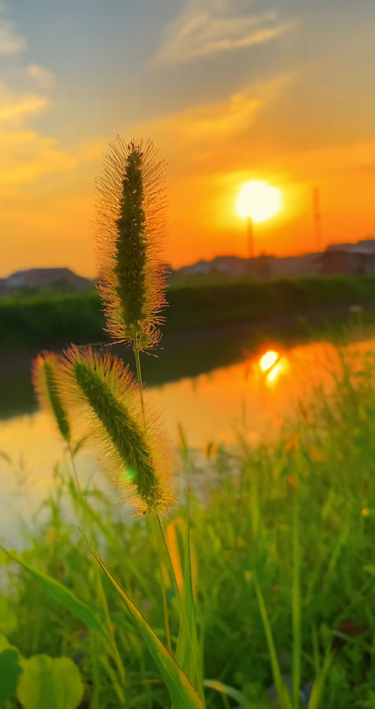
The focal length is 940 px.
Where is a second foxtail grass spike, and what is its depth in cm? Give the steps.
Pixel: (118, 427)
Edge pixels: (73, 347), (165, 510)
Span in pixels = sqrt((165 - 73)^2 + (510 - 347)^2) = 187 px
Actual span: about 5.5 cm
Depth = focal length * actual span / span in pixels = 940 * 5.5 / 187 = 27.6 cm
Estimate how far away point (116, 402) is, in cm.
27.0
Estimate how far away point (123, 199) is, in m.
0.27
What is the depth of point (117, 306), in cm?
27.4
